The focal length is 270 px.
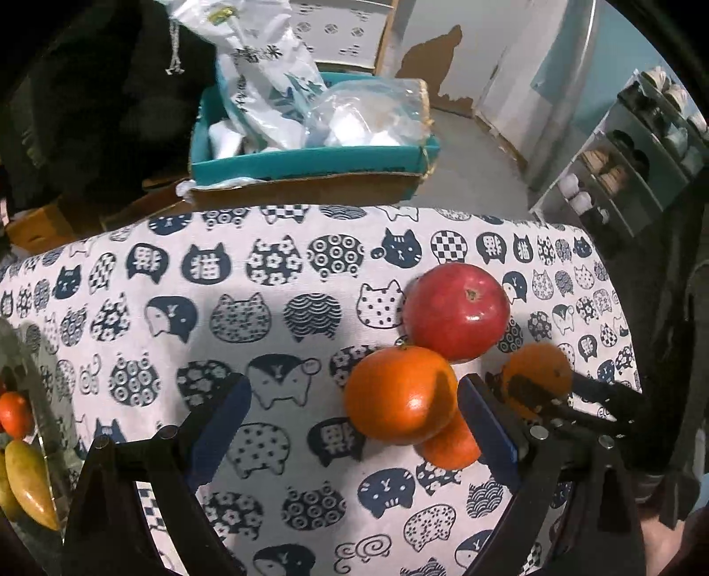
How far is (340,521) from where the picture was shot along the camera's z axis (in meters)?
0.13

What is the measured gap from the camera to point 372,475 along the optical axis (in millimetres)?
153

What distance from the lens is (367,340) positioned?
19.1 cm

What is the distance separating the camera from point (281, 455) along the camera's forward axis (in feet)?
0.48

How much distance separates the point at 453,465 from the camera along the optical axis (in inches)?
5.52

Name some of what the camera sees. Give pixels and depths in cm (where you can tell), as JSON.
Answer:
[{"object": "small tangerine", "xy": [450, 445], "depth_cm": 14.0}, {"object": "glass bowl", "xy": [44, 426]}, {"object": "red apple", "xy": [457, 310], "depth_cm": 15.5}]

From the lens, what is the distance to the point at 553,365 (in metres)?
0.15

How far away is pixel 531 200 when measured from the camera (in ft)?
3.40

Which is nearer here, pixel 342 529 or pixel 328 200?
pixel 342 529

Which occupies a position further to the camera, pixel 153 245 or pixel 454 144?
pixel 454 144

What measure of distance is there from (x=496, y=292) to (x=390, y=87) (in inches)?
12.21

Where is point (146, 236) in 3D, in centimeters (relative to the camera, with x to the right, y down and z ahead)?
(-16.0, -4.9, 16.2)

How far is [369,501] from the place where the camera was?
0.473ft

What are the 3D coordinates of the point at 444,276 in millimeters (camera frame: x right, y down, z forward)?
(59, -15, 167)

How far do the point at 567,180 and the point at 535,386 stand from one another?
3.457ft

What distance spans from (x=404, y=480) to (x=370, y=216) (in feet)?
0.66

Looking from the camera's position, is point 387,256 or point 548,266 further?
point 548,266

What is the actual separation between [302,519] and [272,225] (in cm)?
20.7
